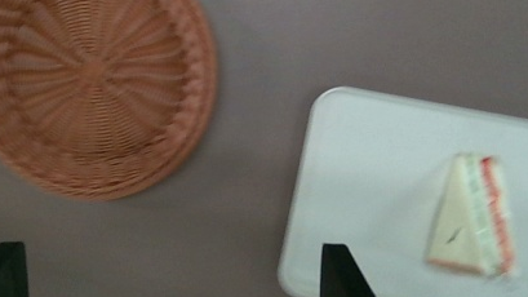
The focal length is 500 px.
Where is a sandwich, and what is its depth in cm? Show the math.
Location: (473, 218)
Edge pixels: (467, 273), (488, 156)
Size in the image = sqrt((488 - 467)^2 + (273 - 156)^2) = 119 px
True size ≈ 14.7 cm
Depth = focal length * true size / size in the image = 500 * 14.7 / 119 = 61.8 cm
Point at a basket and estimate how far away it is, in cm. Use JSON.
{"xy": [89, 67], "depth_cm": 60.4}
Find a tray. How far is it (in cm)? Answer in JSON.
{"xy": [380, 160], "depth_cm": 60.6}
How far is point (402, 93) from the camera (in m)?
0.600
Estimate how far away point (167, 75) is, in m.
0.598
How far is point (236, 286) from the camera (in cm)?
63.1
